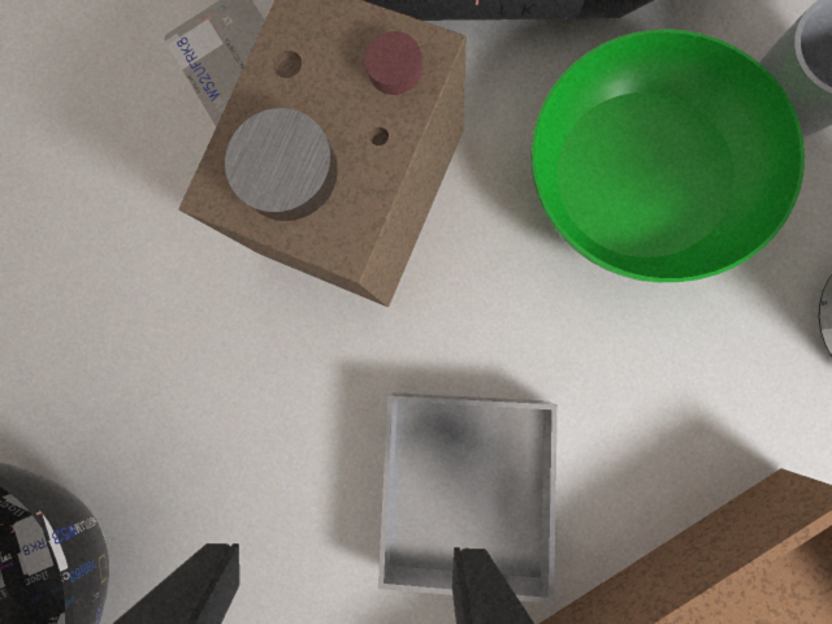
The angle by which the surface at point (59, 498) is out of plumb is 19 degrees.
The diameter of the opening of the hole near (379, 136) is 0.3 inches.
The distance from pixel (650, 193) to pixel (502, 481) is 6.3 inches.
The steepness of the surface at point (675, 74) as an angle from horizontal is 48 degrees.
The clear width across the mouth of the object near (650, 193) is 4.5 inches.
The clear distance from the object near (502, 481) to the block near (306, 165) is 1.7 inches.
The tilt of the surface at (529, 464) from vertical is 90 degrees.
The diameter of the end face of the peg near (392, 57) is 0.8 inches.
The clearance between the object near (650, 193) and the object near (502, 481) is 2.5 inches.
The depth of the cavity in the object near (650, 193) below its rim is 1.0 inches.
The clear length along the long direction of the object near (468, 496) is 3.2 inches.
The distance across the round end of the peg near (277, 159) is 1.5 inches.
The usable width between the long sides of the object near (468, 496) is 2.8 inches.
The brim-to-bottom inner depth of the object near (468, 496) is 0.8 inches.
